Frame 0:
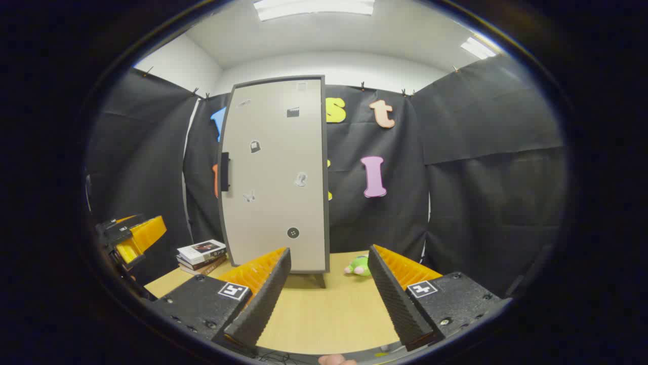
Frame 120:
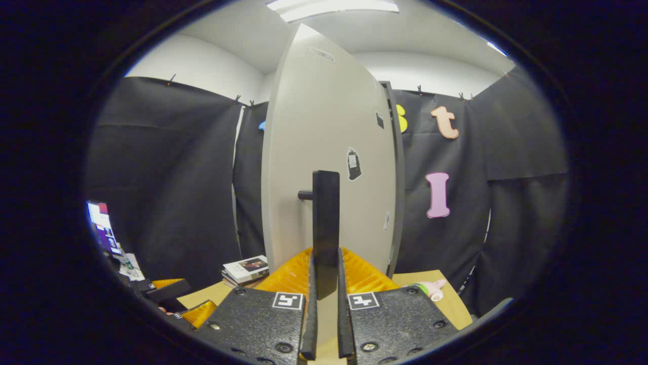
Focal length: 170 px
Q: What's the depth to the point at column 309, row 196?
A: 5.7 inches
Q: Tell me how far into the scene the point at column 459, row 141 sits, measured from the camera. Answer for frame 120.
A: 29.8 inches
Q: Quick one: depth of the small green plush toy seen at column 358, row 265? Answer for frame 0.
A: 25.5 inches
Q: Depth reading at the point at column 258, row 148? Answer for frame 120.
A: 43.1 inches
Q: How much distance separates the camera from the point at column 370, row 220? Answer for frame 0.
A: 42.2 inches
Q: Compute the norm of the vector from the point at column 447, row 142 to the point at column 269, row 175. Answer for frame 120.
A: 44.0 inches
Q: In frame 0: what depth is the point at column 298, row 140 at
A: 20.0 inches
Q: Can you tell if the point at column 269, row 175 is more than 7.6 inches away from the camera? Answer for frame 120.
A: no
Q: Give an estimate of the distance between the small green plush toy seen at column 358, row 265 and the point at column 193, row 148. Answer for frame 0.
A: 55.7 inches
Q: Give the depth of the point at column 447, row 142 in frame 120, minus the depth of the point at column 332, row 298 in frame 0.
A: 11.2 inches
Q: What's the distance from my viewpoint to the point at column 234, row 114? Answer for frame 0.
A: 19.6 inches
